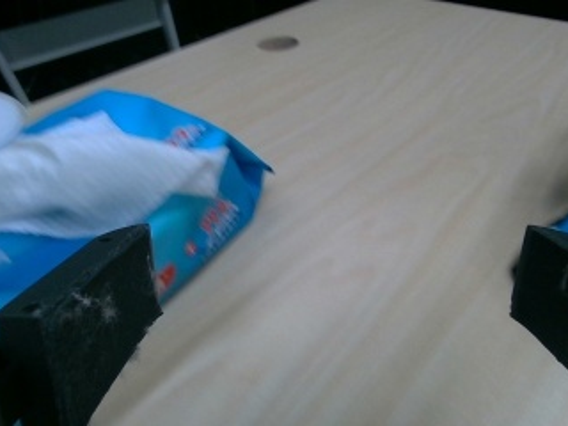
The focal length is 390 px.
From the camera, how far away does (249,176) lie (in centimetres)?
22.7

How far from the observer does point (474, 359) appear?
0.162 metres

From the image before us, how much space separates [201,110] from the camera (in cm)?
34.4

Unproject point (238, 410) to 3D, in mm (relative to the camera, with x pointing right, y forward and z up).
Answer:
(-18, 156, -80)

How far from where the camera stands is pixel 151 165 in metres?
0.161

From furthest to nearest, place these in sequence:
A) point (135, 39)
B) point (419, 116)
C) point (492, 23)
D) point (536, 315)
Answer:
1. point (135, 39)
2. point (492, 23)
3. point (419, 116)
4. point (536, 315)

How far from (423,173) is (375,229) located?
65 millimetres

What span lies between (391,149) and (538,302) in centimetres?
20.8

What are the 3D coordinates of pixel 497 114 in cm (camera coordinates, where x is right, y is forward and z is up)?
(17.3, 30.2, 8.0)

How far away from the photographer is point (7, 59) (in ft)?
5.262

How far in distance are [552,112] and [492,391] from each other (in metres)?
0.250

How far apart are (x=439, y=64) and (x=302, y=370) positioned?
335 millimetres

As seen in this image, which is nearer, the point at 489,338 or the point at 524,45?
the point at 489,338

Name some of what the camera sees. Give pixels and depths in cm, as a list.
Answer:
- white wipe (75, 183): 15.6 cm

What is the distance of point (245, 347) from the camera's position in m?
0.176

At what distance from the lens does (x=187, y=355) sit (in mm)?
176

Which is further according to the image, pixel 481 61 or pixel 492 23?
pixel 492 23

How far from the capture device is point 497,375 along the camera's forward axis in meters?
0.156
